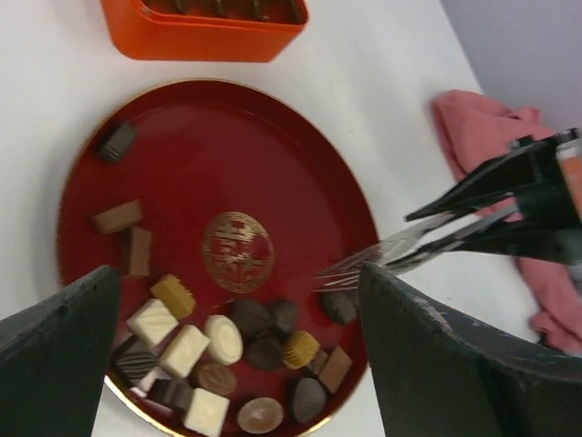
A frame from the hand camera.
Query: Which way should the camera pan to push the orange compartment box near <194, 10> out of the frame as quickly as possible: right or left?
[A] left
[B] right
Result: B
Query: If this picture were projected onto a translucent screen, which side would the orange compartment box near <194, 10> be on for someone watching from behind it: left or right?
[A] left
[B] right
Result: B
